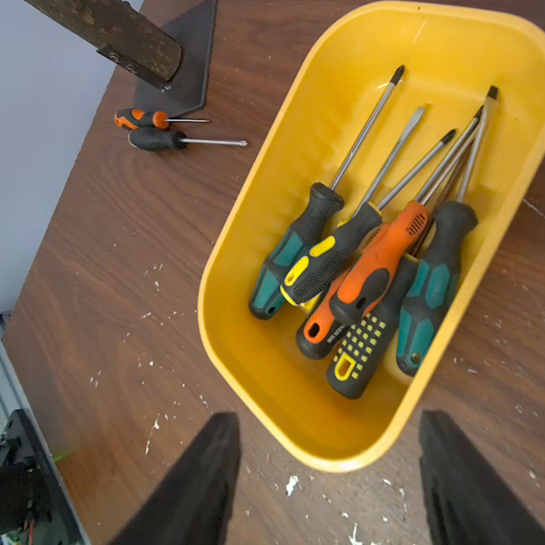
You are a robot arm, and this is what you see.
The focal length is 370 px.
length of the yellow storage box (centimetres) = 25.0
